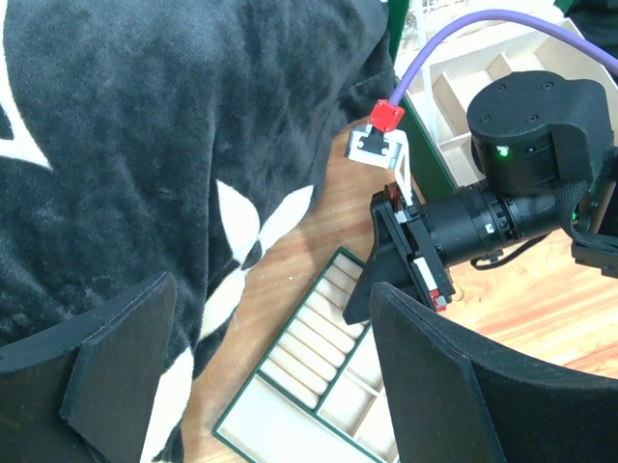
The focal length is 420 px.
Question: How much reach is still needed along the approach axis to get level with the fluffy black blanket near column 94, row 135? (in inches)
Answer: about 4.8 in

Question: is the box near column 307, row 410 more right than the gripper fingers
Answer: yep

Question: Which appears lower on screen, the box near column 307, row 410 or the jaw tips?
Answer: the box near column 307, row 410

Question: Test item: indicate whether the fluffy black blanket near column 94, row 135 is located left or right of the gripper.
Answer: left

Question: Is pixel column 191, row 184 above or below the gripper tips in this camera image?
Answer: above

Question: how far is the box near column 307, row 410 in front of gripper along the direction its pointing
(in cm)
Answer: about 4.2 cm

